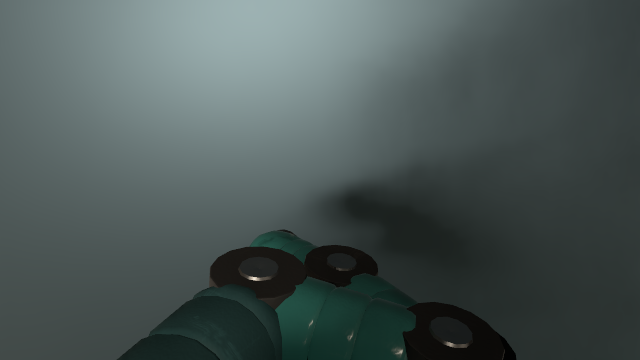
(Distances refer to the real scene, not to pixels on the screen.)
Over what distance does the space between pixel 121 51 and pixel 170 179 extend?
5.2 centimetres

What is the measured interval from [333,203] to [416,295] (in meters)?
0.054

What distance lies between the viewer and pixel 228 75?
15.3 centimetres

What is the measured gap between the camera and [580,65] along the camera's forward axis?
14.1 cm

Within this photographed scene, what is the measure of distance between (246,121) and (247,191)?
0.029 metres

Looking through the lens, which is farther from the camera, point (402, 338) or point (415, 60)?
point (415, 60)

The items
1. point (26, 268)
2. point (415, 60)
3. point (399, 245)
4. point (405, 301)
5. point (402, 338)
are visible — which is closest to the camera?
point (402, 338)

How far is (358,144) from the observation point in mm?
157

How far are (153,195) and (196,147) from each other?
30 mm

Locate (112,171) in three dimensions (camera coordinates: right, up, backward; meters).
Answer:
(-0.086, 0.004, -0.170)

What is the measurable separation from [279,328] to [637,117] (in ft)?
0.487

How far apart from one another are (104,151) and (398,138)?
11.8cm

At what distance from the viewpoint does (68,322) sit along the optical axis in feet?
0.650

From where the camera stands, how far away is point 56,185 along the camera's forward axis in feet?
0.574

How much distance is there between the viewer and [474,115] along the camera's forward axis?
0.149 metres

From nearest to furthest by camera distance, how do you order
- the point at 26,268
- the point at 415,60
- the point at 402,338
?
the point at 402,338 < the point at 415,60 < the point at 26,268

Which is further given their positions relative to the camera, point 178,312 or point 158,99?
point 158,99

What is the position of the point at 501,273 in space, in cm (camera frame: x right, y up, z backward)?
(7.4, -3.8, -16.8)

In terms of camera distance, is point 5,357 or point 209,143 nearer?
point 209,143

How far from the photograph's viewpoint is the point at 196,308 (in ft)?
0.206

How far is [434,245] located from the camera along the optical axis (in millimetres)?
167

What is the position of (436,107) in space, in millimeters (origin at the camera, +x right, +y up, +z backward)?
(42, 26, -150)

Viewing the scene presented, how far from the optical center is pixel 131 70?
156mm
